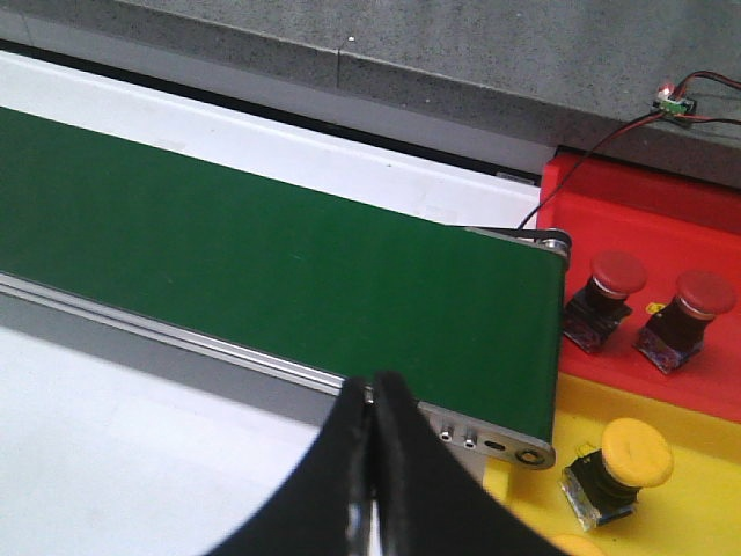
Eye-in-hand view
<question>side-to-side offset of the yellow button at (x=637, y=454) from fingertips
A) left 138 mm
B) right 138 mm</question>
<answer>B)</answer>
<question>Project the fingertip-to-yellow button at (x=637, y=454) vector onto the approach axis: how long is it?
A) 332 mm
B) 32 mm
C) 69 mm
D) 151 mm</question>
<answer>D)</answer>
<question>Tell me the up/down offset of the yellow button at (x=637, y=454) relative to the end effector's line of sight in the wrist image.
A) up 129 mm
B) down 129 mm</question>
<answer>B)</answer>
